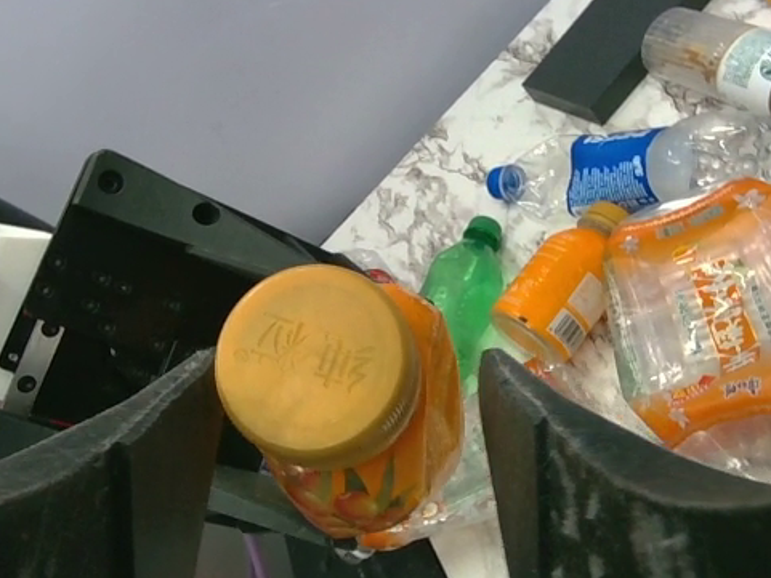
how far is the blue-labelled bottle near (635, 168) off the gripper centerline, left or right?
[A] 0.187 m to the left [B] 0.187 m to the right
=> B
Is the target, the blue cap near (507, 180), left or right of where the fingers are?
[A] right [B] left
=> A
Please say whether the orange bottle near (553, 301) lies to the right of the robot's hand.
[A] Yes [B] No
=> A
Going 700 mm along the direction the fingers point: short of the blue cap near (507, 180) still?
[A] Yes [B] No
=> B
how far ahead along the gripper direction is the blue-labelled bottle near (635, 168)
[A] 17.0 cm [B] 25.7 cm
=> B
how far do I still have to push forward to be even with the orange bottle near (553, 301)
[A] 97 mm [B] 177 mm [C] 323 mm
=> B
